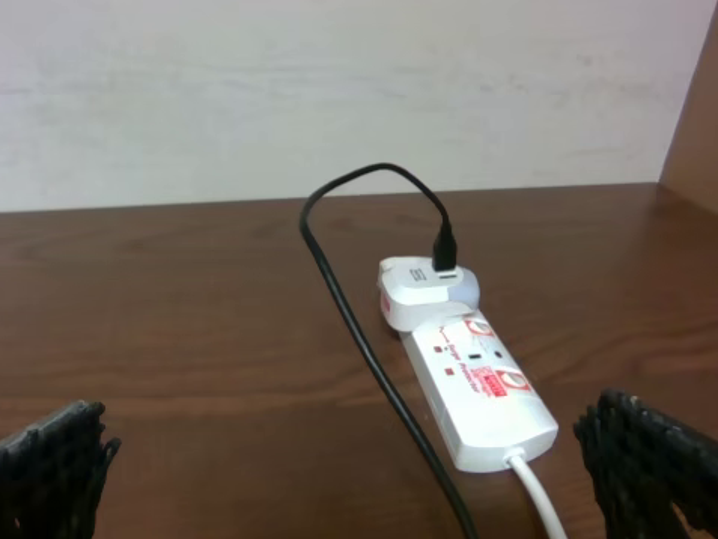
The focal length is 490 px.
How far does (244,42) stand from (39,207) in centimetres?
31.1

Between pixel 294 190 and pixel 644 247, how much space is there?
0.398 metres

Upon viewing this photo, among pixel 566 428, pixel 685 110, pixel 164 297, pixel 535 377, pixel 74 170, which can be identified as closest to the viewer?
pixel 566 428

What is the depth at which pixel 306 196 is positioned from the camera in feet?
2.039

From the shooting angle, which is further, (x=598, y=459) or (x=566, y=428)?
(x=566, y=428)

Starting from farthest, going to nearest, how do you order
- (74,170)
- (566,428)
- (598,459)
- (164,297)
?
1. (74,170)
2. (164,297)
3. (566,428)
4. (598,459)

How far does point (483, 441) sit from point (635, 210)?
454 millimetres

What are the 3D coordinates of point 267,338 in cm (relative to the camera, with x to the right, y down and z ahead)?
(-7.1, 5.3, 37.4)

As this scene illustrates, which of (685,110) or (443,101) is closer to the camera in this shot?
(443,101)

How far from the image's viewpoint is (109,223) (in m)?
0.536

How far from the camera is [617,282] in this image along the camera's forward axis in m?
0.464

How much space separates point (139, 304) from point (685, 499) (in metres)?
0.410

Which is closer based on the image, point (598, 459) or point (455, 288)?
point (598, 459)

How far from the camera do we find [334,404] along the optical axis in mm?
319

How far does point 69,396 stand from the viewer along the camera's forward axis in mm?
315

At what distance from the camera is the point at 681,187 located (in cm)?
66.2

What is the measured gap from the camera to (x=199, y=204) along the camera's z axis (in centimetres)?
59.1

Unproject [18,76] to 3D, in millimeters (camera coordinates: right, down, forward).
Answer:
(-356, -203, 486)

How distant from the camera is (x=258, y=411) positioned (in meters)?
0.312

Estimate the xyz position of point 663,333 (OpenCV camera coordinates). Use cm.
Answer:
(24.0, 5.1, 39.9)

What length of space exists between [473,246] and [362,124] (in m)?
0.203

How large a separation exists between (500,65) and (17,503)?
2.044 feet

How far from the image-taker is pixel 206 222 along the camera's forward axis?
54.6 centimetres
